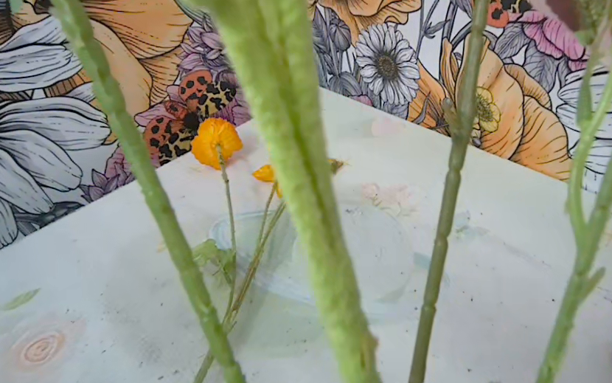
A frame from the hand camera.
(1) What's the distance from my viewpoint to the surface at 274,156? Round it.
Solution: Roughly 7 cm.
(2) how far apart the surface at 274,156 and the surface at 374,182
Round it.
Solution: Roughly 53 cm.
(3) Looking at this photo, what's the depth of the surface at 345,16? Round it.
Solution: Roughly 74 cm.
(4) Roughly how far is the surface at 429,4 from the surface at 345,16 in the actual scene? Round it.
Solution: Roughly 17 cm.
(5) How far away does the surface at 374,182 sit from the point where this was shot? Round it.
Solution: Roughly 60 cm.
